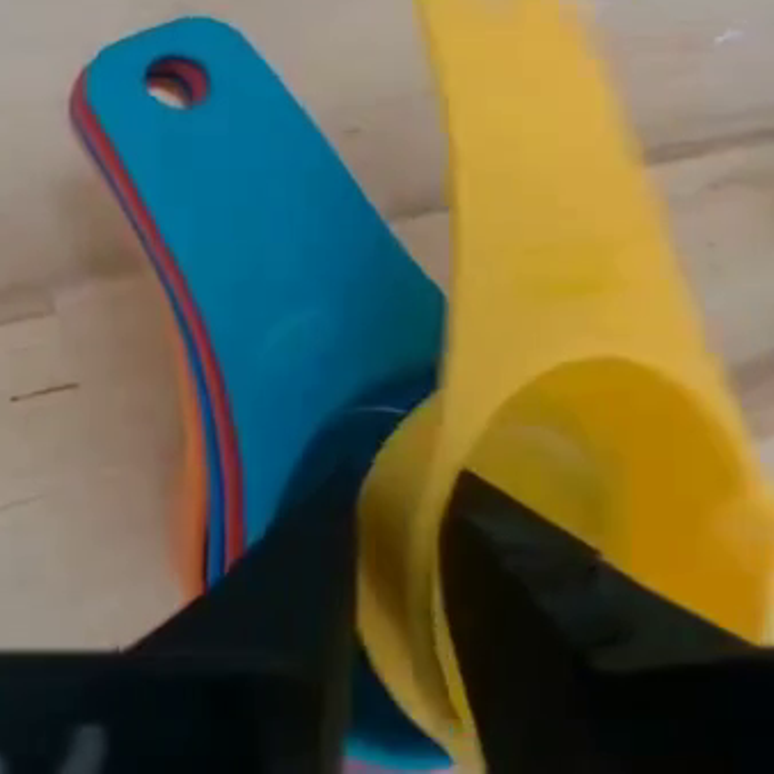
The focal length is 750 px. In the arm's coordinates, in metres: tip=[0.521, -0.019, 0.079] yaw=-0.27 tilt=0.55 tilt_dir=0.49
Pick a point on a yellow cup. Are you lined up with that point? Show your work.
Yellow cup: at (591, 408)
Spot straight below the gripper: (246, 443)
Offset right in the picture ≈ 0.029 m
Offset up in the picture ≈ 0.012 m
Picture right, in the arm's axes = (cos(yaw), sin(yaw)) = (cos(-0.27), sin(-0.27)) = (0.964, -0.267)
Picture up, in the arm's axes = (-sin(yaw), cos(yaw)) = (0.267, 0.964)
Move = offset right × picture right + offset up × picture up = 0.029 × (0.964, -0.267) + 0.012 × (0.267, 0.964) = (0.031, 0.004) m
Goal = tip + move = (0.521, -0.019) + (0.031, 0.004) = (0.552, -0.015) m
Distance to move = √(0.031² + 0.004²) = 0.031 m
Lined up (within 0.02 m)? 0.031 ≥ 0.02, so no
